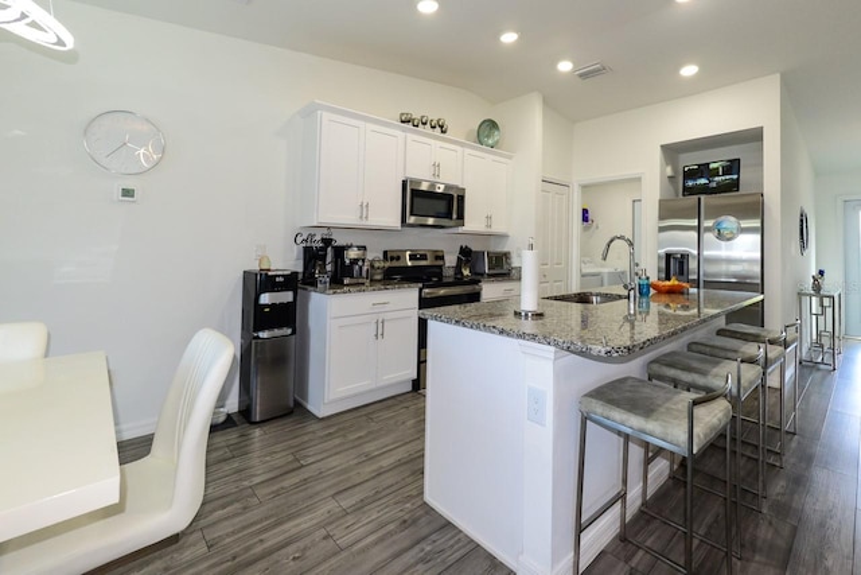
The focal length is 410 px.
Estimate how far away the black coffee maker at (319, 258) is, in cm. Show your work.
Edge pixels: (318, 239), (315, 285)
True size: about 38.0 cm
Apparent size = sqrt((318 - 315)^2 + (285 - 239)^2) = 46 px
Depth = focal length * true size / apparent size = 410 * 38.0 / 46 = 338.7 cm
